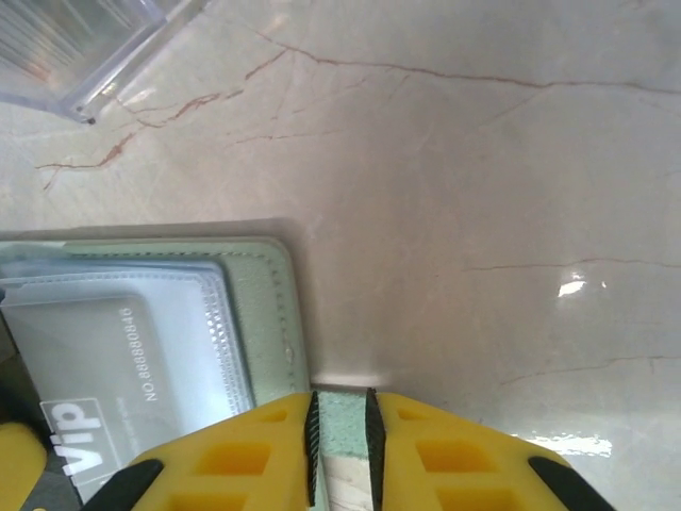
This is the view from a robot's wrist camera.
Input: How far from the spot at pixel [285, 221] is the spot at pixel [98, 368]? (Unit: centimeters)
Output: 6.4 cm.
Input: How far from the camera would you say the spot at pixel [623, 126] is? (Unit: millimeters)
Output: 69 mm.
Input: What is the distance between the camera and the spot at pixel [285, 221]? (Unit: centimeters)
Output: 9.0 cm.
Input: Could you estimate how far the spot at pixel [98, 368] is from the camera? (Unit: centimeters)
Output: 10.7 cm.
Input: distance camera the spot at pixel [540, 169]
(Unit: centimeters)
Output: 7.4 cm.
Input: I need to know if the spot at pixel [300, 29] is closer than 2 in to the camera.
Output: No.
